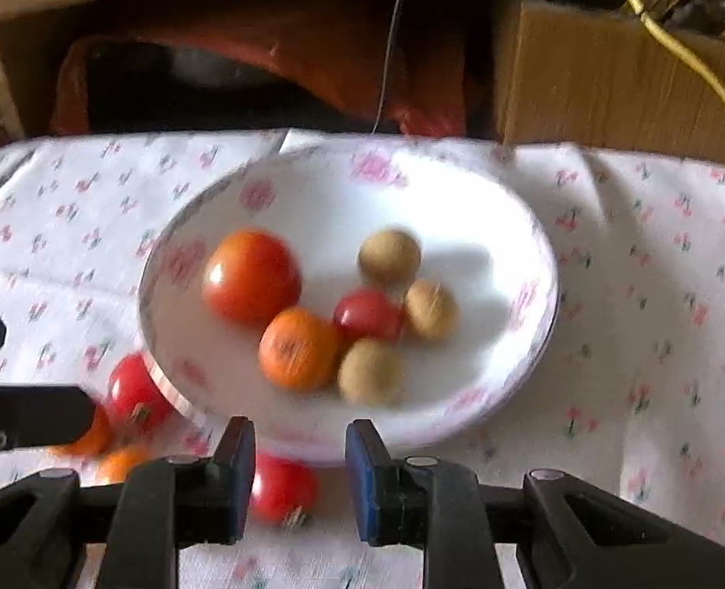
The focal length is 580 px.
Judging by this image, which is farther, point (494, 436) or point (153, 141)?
point (153, 141)

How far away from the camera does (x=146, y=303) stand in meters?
0.243

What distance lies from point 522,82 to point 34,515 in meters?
0.342

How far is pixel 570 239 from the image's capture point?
0.298 metres

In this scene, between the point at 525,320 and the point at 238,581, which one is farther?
the point at 525,320

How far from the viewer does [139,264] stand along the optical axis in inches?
12.05

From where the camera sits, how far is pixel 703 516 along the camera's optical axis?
0.194 meters

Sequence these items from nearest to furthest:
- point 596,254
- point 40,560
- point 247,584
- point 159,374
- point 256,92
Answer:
point 40,560 < point 247,584 < point 159,374 < point 596,254 < point 256,92

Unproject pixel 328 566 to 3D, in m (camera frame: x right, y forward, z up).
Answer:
(-0.011, 0.198, -0.100)

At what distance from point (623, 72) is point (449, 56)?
0.220m

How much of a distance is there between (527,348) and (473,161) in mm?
160

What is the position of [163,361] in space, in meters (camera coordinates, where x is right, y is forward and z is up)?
(-0.080, 0.223, -0.027)

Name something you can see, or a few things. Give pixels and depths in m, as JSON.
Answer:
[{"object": "red tomato", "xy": [284, 489], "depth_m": 0.198}, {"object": "white flowered plate", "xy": [476, 368], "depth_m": 0.234}, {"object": "orange bag", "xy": [293, 47], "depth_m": 0.413}]

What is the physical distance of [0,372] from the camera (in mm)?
256

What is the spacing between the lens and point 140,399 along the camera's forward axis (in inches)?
8.80

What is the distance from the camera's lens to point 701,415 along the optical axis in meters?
0.224

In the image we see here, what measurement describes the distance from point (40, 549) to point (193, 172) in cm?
32.5

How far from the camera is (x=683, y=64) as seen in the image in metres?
0.293
